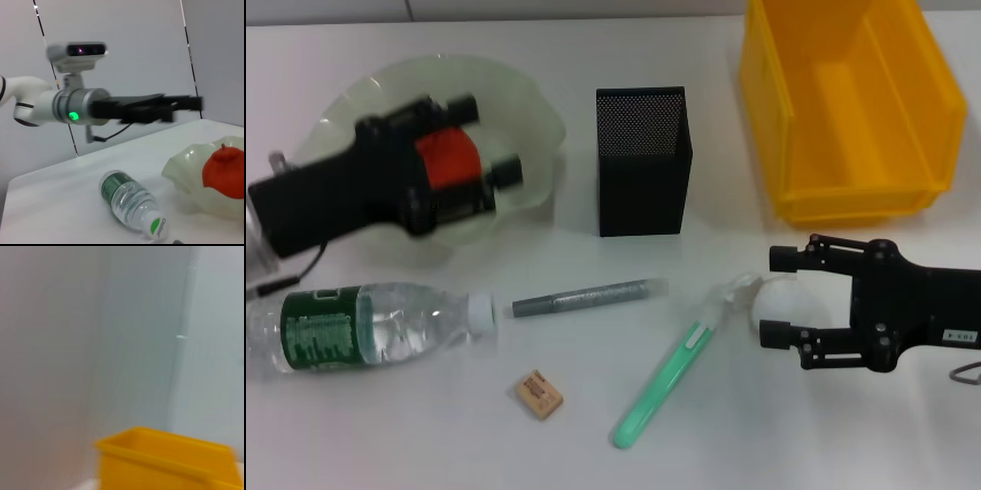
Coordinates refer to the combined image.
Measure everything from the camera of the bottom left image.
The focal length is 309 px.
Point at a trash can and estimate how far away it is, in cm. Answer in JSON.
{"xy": [165, 462], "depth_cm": 43.3}
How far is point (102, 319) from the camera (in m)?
0.590
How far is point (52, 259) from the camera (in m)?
0.466
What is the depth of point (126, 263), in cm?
62.9
